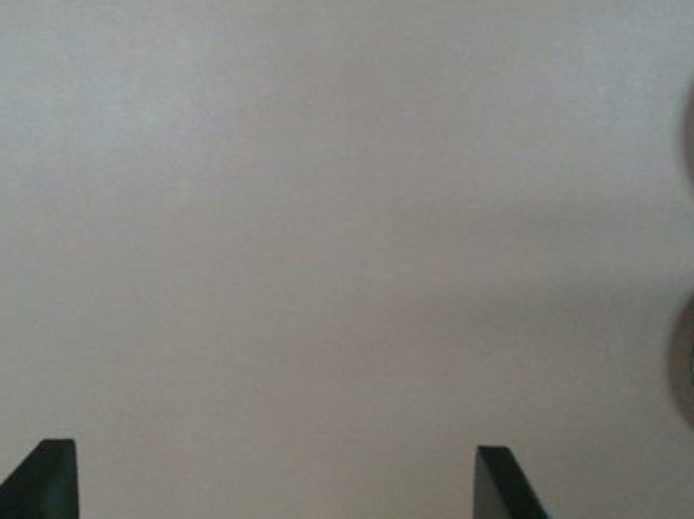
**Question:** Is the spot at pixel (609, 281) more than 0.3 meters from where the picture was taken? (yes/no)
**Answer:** Yes.

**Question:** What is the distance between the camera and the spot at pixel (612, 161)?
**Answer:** Roughly 62.2 centimeters.

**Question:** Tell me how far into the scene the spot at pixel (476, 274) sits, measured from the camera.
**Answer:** Roughly 63.8 centimeters.

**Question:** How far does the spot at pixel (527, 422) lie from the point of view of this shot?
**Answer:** Roughly 66.5 centimeters.

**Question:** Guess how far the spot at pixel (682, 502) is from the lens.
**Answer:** Roughly 68.5 centimeters.

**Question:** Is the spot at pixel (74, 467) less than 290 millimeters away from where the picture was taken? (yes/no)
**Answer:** Yes.

